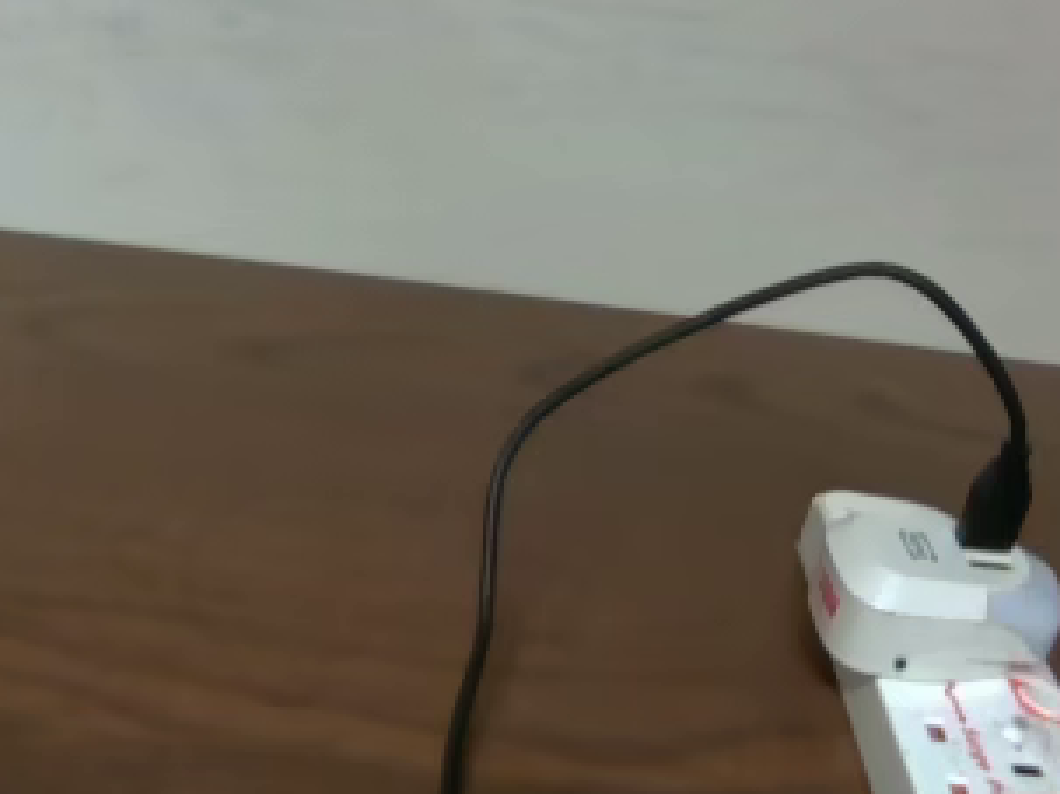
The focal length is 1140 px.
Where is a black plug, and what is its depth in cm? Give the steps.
Pixel: (998, 498)
Edge pixels: (982, 548), (1017, 442)
Size in pixels = sqrt((1017 - 982)**2 + (548 - 442)**2) = 112 px
Physical size ~ 3.5 cm
Depth = focal length * physical size / size in pixels = 1140 * 3.5 / 112 = 35.6 cm
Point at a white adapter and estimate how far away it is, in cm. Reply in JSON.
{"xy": [935, 613], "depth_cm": 33.4}
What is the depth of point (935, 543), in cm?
35.0
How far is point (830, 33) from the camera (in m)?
0.543
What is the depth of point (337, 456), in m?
0.467
